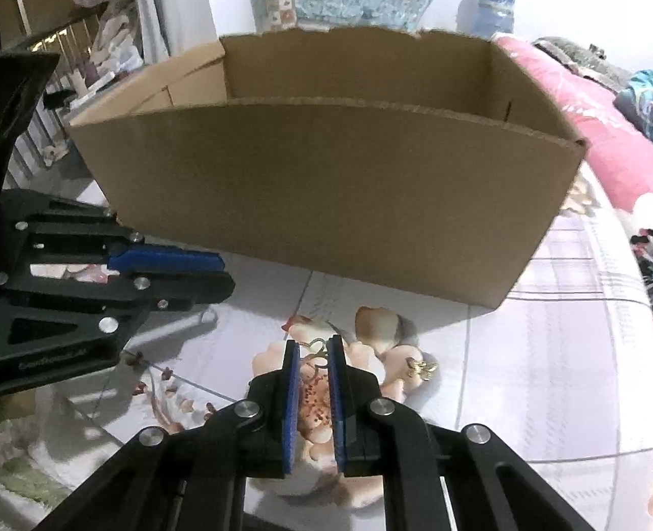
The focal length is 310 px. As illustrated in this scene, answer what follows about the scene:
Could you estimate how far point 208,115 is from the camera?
0.385ft

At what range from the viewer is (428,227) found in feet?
0.45

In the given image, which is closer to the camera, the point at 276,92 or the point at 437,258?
the point at 437,258

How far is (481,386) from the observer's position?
0.463 ft

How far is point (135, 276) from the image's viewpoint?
0.11 m

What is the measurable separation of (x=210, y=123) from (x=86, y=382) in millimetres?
182

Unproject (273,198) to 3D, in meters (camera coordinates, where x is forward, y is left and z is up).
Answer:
(0.152, 0.026, 0.033)

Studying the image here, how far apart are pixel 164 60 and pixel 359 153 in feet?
0.81

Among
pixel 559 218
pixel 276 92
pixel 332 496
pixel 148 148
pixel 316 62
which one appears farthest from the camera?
pixel 276 92

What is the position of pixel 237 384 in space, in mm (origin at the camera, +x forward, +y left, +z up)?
(153, 47, -64)

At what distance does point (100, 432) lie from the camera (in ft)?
0.43

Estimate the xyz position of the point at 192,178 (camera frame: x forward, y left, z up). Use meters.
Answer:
(0.156, 0.074, 0.049)

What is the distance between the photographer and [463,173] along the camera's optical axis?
10.7 cm

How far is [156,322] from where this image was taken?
0.18m

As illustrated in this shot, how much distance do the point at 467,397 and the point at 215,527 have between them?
13.9 centimetres

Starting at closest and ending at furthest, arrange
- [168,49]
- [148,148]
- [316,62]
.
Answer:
[148,148] → [316,62] → [168,49]

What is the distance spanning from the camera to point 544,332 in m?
0.15

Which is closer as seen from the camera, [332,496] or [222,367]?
[332,496]

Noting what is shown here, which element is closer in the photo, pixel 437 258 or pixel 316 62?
pixel 437 258

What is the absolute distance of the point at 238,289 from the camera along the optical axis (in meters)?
0.19

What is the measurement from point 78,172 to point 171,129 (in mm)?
1871

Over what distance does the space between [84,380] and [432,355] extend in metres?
0.22

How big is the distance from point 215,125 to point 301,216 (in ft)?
0.20
